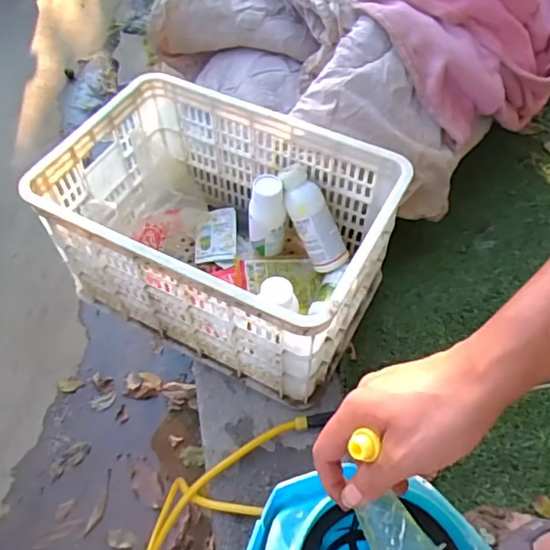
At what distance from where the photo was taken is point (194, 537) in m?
1.196

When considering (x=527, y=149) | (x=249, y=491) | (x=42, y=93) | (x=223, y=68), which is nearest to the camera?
(x=249, y=491)

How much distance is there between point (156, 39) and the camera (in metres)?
1.186

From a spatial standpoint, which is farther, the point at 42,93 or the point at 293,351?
the point at 42,93

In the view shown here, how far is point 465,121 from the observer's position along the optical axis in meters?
1.052

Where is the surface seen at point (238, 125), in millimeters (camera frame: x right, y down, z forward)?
(-67, -272, 979)

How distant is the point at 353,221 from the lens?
1.008 metres

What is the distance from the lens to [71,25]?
93.51 inches

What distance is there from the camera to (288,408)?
2.978ft

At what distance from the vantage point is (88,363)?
1.463m

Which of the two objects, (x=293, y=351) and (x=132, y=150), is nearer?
(x=293, y=351)

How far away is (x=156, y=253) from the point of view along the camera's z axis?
74.3 centimetres

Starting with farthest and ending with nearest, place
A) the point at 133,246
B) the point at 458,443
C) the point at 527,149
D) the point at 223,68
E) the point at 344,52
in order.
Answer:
1. the point at 527,149
2. the point at 223,68
3. the point at 344,52
4. the point at 133,246
5. the point at 458,443

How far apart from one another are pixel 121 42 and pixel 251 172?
1473 mm

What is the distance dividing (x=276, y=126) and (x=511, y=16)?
52.3 centimetres

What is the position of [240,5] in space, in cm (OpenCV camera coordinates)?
(-7.2, -55.5, 111.0)

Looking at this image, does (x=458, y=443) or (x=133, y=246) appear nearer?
(x=458, y=443)

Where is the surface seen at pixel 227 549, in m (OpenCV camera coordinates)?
(-0.069, 0.402, 0.790)

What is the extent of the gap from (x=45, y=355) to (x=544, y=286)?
138.6cm

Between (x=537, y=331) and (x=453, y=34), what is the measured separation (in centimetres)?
88.1

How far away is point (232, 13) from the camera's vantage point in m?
1.110

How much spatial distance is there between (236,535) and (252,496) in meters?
0.059

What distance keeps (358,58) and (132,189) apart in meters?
0.498
